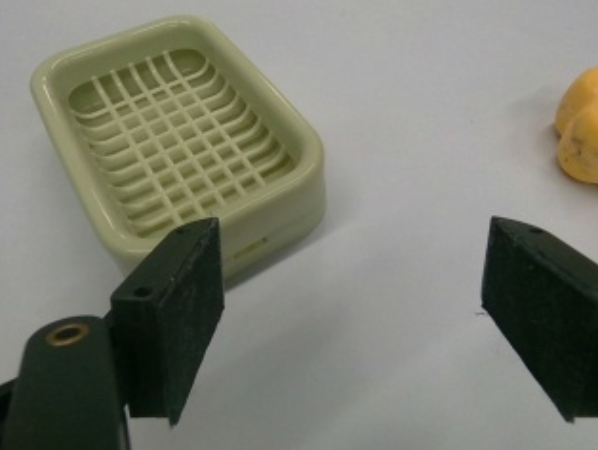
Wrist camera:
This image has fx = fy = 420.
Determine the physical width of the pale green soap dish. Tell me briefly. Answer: Width-wise, the pale green soap dish comes in at 84 millimeters.
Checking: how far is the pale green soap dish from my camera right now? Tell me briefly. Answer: In this image, the depth of the pale green soap dish is roughly 174 millimeters.
